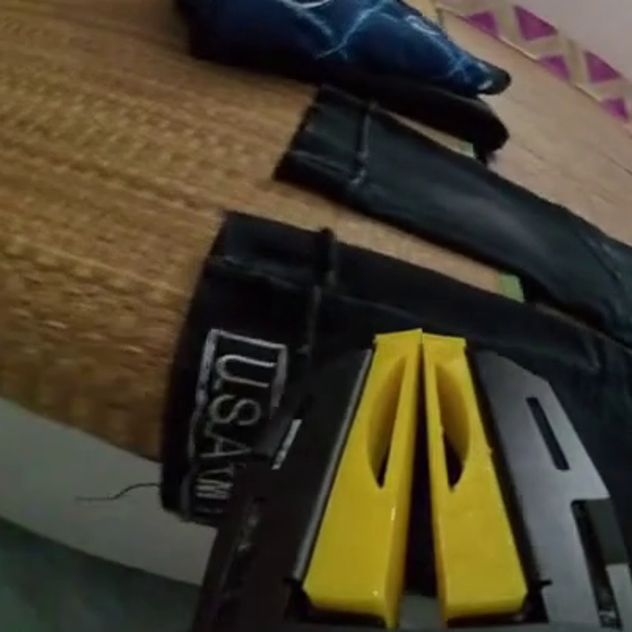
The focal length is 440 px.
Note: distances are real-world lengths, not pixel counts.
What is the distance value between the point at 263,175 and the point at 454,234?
141 mm

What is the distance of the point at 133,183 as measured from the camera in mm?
242

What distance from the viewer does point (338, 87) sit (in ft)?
1.41

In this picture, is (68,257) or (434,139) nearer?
(68,257)

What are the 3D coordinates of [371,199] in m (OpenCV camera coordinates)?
(0.036, -0.080, 0.297)

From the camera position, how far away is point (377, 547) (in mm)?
66

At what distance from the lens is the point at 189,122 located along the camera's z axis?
0.30 meters

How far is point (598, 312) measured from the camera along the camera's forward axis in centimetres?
32.2

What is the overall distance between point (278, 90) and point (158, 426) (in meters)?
0.33

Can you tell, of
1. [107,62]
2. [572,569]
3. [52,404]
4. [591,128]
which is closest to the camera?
[572,569]

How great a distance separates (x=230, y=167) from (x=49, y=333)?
0.16 metres

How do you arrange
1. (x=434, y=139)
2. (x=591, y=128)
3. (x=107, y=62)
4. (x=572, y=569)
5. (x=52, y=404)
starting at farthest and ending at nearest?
(x=591, y=128)
(x=434, y=139)
(x=107, y=62)
(x=52, y=404)
(x=572, y=569)

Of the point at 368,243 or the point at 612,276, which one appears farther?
the point at 612,276

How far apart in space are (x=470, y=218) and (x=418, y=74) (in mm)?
219

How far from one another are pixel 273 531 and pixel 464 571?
3.2cm

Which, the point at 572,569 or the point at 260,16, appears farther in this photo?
the point at 260,16

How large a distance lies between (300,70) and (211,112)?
0.14m

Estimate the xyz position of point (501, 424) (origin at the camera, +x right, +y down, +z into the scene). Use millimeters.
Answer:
(37, 22, 83)

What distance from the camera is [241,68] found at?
39.9cm

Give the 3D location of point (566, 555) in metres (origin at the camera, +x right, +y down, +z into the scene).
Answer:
(0.037, 0.038, 0.056)

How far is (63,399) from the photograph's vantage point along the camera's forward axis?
0.17 metres

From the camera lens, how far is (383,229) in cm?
29.1

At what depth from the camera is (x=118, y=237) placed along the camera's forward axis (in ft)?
0.70
